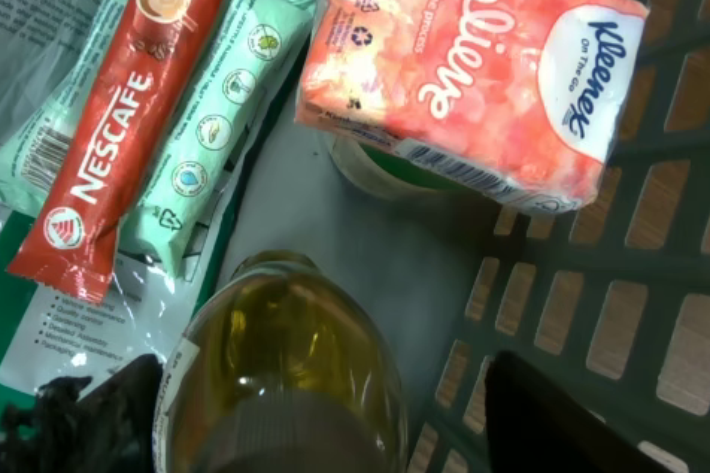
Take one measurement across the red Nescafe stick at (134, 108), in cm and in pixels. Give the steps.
Actual size ≈ 2.6 cm
Edge pixels: (92, 91), (168, 122)
Size in the image = sqrt((168 - 92)^2 + (122 - 91)^2) = 82 px
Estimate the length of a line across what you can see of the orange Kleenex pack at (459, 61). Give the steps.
Actual size ≈ 7.2 cm
Edge pixels: (317, 20), (620, 109)
Size in the image = sqrt((620 - 317)^2 + (109 - 20)^2) = 316 px
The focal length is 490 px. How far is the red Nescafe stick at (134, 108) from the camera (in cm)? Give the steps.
Distance from the camera = focal length * actual size / size in the image = 490 * 2.6 / 82 = 15.5 cm
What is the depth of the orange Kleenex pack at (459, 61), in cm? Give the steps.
Distance from the camera = focal length * actual size / size in the image = 490 * 7.2 / 316 = 11.2 cm
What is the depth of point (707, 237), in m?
0.114
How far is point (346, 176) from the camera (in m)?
0.213
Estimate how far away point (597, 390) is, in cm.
12.9
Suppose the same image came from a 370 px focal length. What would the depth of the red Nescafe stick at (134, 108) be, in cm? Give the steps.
Distance from the camera = focal length * actual size / size in the image = 370 * 2.6 / 82 = 11.7 cm
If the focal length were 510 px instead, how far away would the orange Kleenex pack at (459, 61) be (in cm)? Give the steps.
Distance from the camera = focal length * actual size / size in the image = 510 * 7.2 / 316 = 11.6 cm
